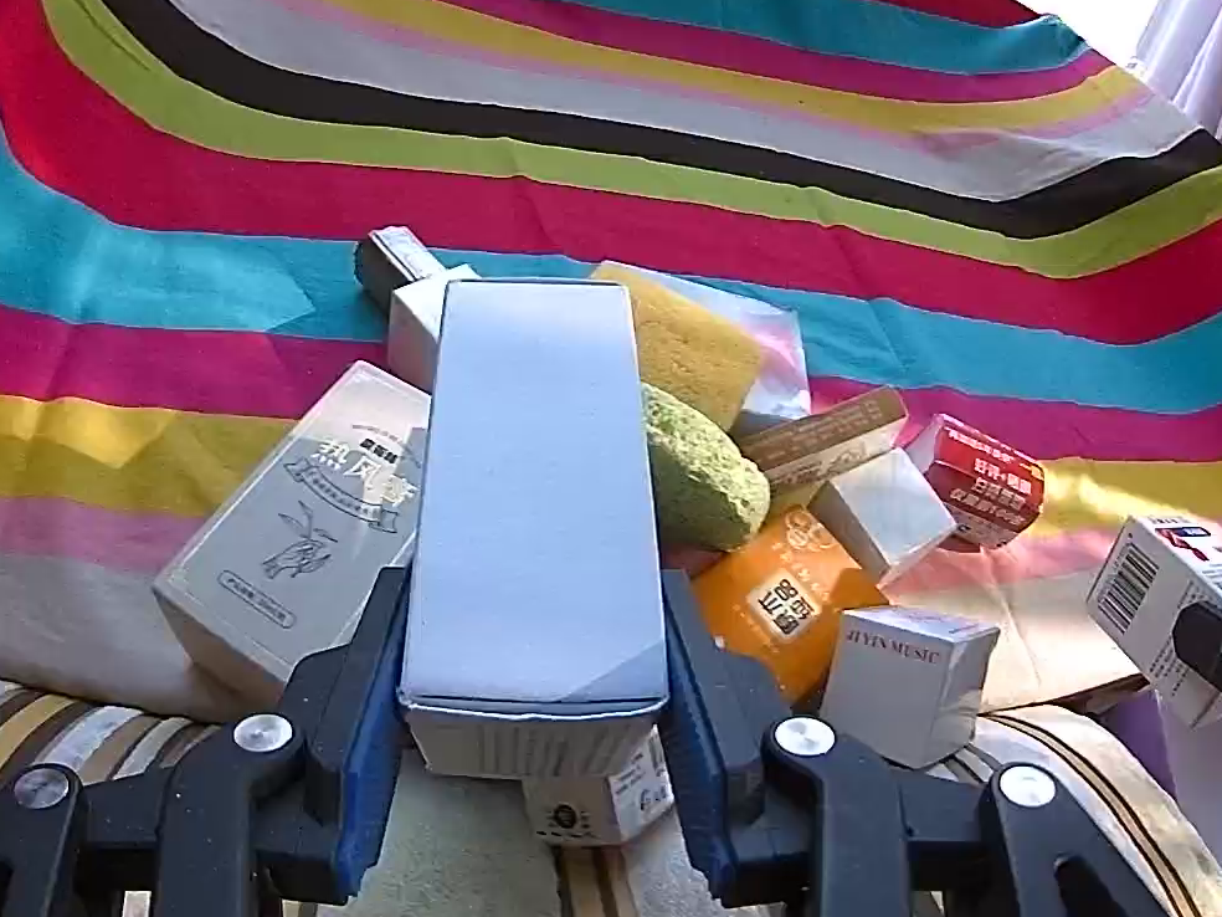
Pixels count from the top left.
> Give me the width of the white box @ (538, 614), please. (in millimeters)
34 mm.
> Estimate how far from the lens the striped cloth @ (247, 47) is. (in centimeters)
40.8 cm.
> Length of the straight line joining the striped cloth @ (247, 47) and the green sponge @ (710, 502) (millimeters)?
381 mm.
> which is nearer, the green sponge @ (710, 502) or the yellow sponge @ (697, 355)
The green sponge.
